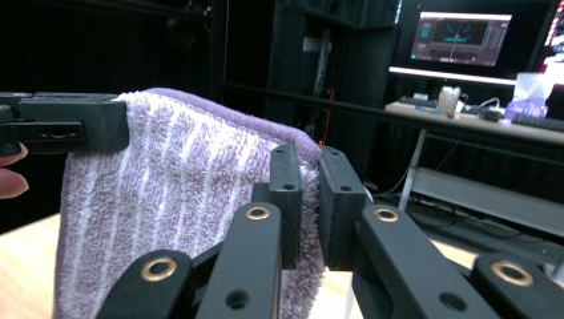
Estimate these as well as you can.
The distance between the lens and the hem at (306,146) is 11.4 cm.
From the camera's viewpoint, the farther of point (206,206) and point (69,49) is point (69,49).
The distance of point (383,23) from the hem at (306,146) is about 215.5 cm.
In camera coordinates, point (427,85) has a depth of 183.0 cm.
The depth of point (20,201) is 106.2 cm.
